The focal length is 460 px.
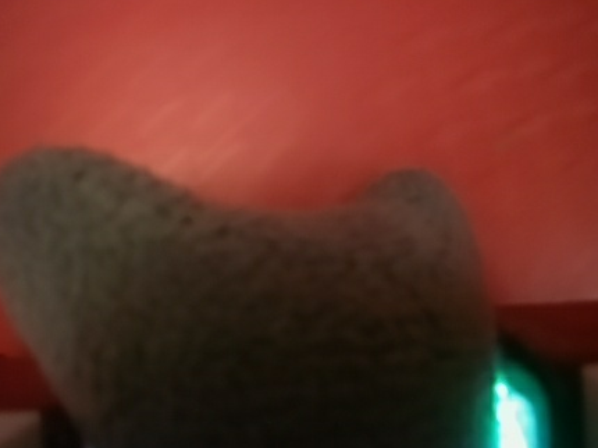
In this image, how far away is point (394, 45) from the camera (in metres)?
0.090

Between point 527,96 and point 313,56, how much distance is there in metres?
0.044

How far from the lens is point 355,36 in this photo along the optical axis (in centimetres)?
9.0

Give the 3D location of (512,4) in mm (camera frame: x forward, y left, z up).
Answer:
(91, -44, 45)

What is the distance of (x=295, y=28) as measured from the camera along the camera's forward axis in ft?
0.293

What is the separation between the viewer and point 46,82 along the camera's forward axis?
3.44 inches

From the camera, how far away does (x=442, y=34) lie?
90 millimetres

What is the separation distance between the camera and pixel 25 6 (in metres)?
0.087

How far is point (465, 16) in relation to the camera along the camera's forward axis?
90 mm

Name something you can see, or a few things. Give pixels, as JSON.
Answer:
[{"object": "animal", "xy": [252, 351]}]

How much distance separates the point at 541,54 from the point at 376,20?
0.115 ft

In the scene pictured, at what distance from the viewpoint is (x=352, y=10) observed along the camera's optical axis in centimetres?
9.0

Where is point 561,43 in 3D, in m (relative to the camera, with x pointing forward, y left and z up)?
(0.091, -0.054, 0.037)

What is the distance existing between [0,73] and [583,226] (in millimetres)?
120
